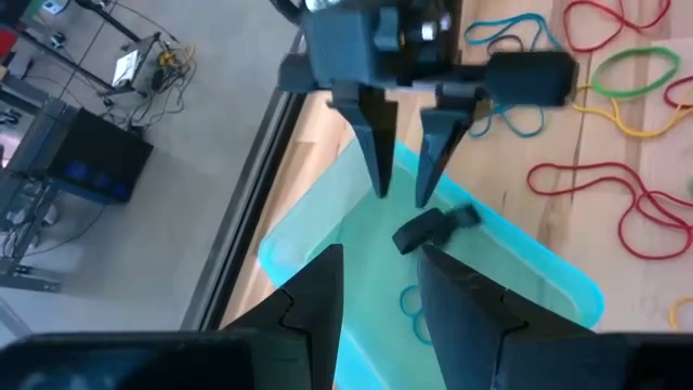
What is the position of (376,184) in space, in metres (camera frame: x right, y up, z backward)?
(0.019, 0.010, -0.256)

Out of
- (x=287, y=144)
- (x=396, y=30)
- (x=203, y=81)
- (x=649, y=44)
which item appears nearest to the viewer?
(x=396, y=30)

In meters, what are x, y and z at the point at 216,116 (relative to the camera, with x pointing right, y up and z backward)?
(-0.847, 0.517, -2.218)

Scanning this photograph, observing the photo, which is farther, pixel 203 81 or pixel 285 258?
pixel 203 81

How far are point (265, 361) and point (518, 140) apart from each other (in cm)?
36.2

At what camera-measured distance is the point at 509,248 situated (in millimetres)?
310

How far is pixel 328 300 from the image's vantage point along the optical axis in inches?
2.90

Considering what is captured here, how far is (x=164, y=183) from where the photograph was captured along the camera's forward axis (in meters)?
2.22

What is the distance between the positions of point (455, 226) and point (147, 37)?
11.290ft

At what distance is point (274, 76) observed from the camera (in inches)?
81.64

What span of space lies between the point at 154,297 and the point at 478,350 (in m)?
2.15

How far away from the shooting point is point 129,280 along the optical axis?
6.644 ft

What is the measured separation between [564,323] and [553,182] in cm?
29.5

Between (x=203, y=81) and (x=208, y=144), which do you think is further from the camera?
(x=203, y=81)

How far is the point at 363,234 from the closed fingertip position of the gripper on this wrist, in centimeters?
28.4

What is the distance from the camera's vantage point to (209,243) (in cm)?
180.1

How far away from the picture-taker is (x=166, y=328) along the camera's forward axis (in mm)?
1723

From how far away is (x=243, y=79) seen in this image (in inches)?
87.70

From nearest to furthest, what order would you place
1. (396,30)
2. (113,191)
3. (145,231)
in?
(396,30), (145,231), (113,191)

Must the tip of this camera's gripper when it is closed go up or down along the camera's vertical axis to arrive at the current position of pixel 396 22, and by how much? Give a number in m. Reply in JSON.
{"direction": "up", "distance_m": 0.094}

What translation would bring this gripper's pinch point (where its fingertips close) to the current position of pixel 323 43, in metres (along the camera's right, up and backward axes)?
(-0.023, 0.097, -0.067)

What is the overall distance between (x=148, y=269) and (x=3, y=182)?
1.09 m

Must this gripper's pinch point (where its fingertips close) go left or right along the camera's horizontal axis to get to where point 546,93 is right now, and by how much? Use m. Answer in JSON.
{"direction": "right", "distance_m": 0.082}

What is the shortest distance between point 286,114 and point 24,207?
283.6cm

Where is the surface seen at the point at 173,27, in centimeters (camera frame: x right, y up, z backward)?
(-153.4, 148.6, -303.1)

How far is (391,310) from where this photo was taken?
1.127 feet

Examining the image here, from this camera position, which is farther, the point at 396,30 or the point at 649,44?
the point at 649,44
